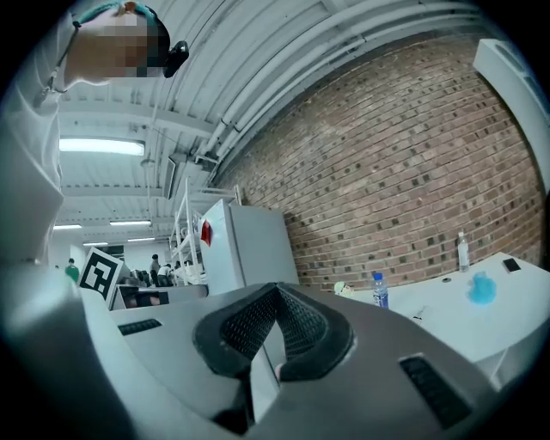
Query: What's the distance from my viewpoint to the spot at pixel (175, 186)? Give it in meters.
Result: 2.03
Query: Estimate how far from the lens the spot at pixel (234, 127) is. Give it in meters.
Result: 1.22
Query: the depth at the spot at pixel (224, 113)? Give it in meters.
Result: 1.33
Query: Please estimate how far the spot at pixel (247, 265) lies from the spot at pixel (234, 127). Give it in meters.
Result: 1.42
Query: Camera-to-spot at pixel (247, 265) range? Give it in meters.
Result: 0.69
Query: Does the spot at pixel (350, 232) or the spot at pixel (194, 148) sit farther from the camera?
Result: spot at pixel (194, 148)
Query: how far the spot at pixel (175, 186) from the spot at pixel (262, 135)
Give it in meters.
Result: 1.88
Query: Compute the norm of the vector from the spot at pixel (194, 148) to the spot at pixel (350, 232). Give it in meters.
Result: 2.33
